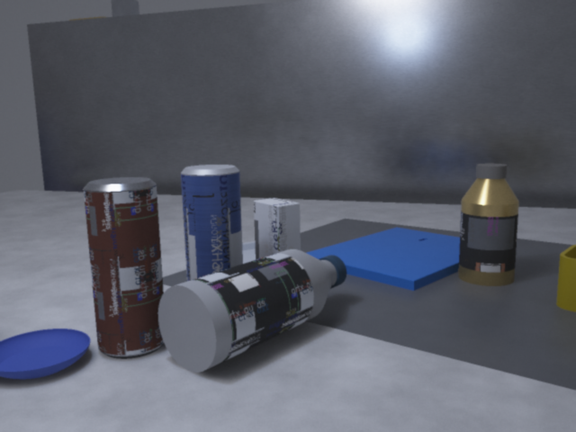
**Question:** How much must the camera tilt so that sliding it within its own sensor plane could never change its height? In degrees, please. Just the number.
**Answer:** 79

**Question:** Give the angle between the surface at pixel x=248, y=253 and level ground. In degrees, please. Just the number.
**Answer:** 2

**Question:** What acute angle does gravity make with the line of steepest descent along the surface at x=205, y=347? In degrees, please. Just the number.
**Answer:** 0

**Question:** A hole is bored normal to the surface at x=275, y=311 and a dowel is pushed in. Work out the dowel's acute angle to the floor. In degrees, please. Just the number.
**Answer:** 3

